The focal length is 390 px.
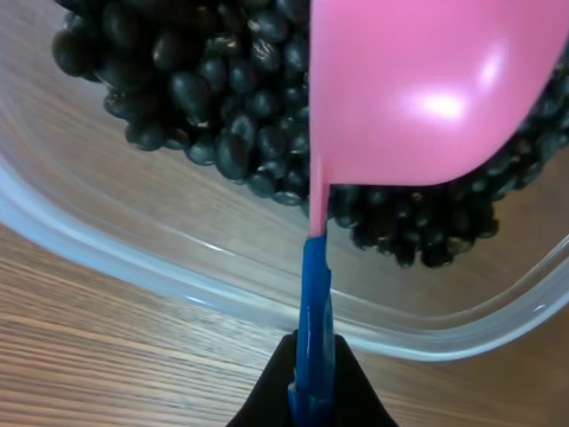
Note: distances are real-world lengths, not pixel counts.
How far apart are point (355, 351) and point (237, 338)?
2.91 inches

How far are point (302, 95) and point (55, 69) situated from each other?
3.04 inches

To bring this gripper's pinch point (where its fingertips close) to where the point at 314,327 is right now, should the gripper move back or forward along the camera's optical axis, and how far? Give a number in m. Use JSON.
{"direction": "back", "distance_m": 0.024}

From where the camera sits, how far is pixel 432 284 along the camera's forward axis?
0.209m

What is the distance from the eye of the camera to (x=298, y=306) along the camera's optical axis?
19.7cm

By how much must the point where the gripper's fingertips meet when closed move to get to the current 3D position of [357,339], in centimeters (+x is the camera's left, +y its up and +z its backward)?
(-3.5, -3.9, -12.7)

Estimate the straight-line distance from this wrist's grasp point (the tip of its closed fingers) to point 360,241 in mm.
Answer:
45

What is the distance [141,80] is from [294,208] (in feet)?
0.286

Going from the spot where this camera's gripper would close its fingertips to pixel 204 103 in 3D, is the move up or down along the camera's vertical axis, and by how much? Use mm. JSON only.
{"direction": "up", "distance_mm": 62}

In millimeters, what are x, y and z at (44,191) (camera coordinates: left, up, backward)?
(83, 8, -140)

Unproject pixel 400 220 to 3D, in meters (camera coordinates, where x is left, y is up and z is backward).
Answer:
(-0.040, -0.002, -0.129)

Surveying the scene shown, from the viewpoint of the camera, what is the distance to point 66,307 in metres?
0.170

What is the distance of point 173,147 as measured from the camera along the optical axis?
0.104m

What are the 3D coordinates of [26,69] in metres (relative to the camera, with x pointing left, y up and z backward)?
(0.076, 0.043, -0.119)

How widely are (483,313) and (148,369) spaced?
19.8 centimetres

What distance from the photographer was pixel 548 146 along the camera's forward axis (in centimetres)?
11.0

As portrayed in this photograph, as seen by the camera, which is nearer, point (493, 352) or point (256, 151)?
point (256, 151)

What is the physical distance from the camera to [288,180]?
11.3 cm

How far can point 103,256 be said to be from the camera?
0.160 m

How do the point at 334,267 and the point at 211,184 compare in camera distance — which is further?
the point at 334,267

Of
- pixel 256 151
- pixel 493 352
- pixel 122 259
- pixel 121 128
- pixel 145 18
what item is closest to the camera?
pixel 145 18

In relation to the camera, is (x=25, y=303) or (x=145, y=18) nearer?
(x=145, y=18)

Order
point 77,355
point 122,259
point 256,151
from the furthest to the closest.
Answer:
point 77,355 → point 122,259 → point 256,151

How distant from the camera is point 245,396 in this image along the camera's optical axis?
23.1cm

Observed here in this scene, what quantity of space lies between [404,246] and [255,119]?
2.62 inches

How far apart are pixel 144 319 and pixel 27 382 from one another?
64 millimetres

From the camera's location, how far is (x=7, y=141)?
129 millimetres
